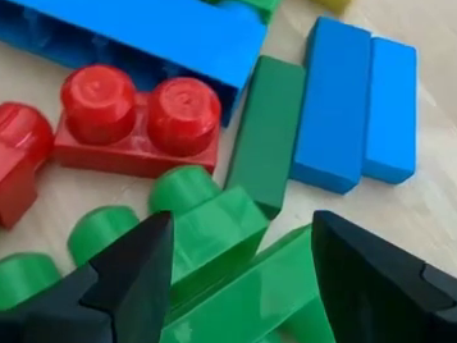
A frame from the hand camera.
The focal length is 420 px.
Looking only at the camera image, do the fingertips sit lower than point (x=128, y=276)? No
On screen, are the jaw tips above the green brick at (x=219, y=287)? Yes
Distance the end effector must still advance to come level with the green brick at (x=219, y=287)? Around 1.6 cm
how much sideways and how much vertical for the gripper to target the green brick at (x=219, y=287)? 0.6 cm to the left, then 3.2 cm down
